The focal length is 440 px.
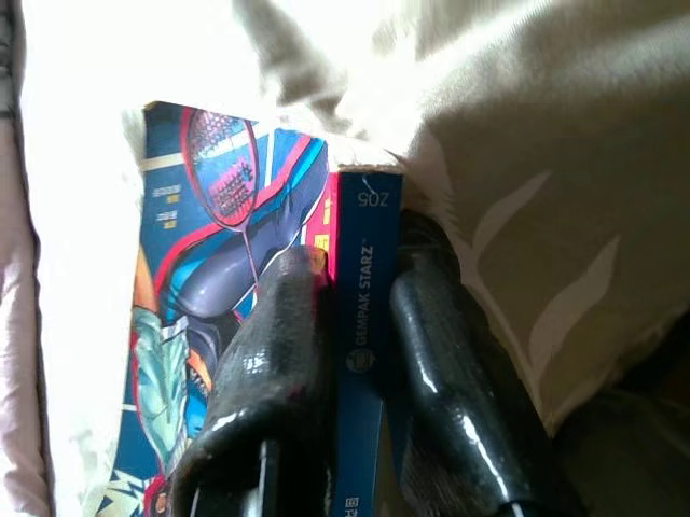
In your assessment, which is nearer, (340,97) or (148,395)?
(340,97)

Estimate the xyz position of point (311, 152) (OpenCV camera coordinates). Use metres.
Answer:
(-0.009, -0.031, 0.127)

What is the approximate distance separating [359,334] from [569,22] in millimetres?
77

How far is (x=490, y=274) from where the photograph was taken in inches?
4.20

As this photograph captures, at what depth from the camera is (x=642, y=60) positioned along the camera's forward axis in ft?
0.278

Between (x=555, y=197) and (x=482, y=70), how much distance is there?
0.114 feet

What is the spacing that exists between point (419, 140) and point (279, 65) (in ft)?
0.254

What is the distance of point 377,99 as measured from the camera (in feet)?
0.365

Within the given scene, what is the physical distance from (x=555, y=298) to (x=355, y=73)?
8.5cm

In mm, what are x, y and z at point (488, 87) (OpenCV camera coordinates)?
(32, -36, 92)

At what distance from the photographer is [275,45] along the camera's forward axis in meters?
0.152

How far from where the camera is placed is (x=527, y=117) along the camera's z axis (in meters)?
0.092

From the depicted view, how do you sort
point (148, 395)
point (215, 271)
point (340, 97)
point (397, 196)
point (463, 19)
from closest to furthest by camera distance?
1. point (397, 196)
2. point (463, 19)
3. point (340, 97)
4. point (215, 271)
5. point (148, 395)

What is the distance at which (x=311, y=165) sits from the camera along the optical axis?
0.414ft

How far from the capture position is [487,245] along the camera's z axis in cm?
10.4

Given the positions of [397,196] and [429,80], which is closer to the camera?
[397,196]

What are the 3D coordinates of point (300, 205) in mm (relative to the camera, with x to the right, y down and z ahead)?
(-12, -15, 125)

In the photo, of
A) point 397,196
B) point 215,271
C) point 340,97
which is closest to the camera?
point 397,196

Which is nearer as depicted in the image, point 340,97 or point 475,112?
point 475,112

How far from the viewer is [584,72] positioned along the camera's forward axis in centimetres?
8.8

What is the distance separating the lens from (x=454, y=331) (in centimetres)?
6.0

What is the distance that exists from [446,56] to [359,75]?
0.030m

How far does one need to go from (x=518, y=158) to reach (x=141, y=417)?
194mm
